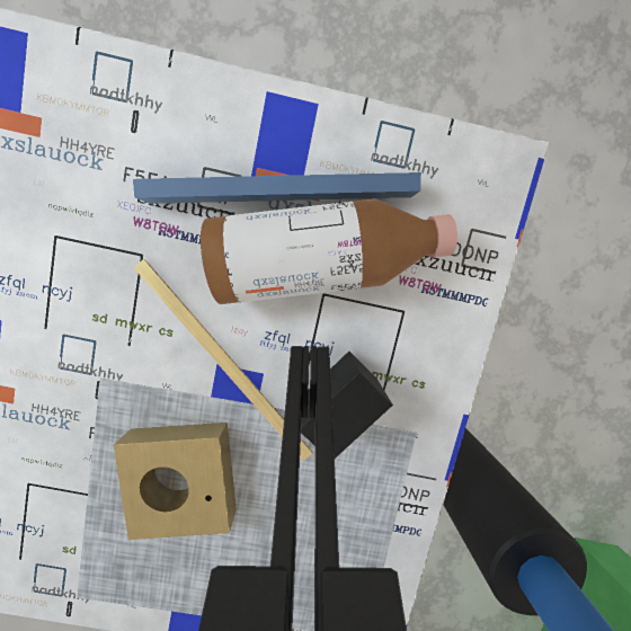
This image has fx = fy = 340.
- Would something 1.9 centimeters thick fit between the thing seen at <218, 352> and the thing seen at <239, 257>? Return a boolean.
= True
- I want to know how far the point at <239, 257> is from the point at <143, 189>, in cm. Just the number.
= 9.9
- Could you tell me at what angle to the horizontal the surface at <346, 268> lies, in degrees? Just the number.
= 30
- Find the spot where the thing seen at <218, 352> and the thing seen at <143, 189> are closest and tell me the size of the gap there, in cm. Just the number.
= 4.5
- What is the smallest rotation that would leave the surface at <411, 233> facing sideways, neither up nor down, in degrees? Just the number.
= 61
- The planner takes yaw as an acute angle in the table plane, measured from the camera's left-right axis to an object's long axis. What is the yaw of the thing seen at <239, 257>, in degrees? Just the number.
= 7
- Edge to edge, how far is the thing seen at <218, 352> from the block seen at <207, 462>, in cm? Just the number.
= 3.0
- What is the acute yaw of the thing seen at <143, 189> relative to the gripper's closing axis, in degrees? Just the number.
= 3
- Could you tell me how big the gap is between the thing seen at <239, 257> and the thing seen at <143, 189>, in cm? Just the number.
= 0.8
